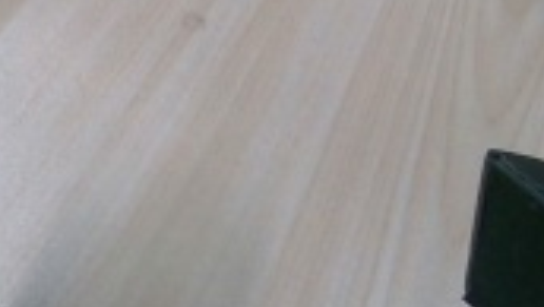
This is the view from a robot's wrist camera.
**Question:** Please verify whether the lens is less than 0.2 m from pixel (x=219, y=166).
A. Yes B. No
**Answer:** A.

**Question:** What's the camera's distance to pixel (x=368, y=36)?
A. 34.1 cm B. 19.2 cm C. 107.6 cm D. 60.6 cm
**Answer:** B.

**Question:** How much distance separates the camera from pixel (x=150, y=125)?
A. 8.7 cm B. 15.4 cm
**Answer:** B.

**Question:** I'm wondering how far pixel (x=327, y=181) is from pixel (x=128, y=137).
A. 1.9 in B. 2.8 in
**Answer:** A.

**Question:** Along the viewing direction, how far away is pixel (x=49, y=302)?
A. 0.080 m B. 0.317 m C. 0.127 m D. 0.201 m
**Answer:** C.

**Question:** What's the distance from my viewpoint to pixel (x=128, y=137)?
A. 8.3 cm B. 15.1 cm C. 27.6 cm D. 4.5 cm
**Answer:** B.

